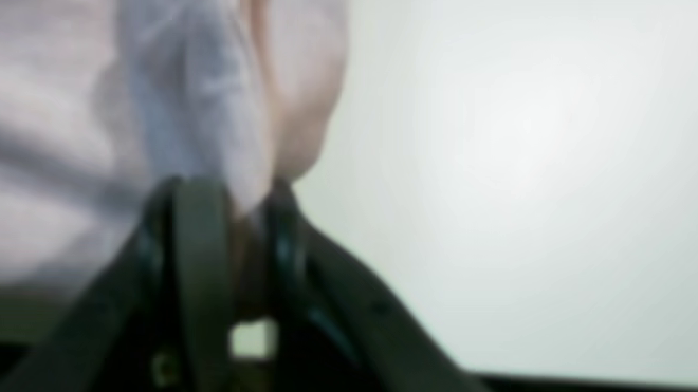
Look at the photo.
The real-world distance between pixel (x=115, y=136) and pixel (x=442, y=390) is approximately 10cm.
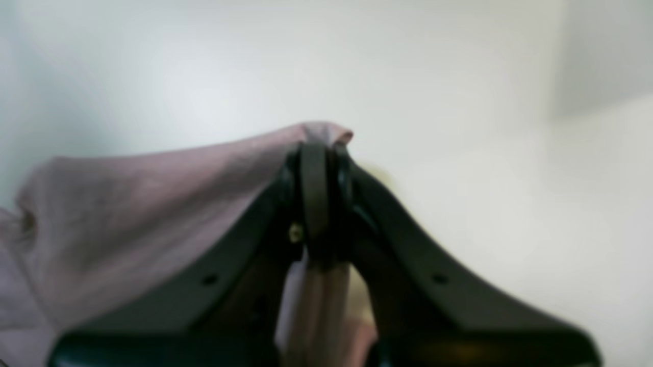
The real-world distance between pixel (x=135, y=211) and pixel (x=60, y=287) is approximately 6cm.
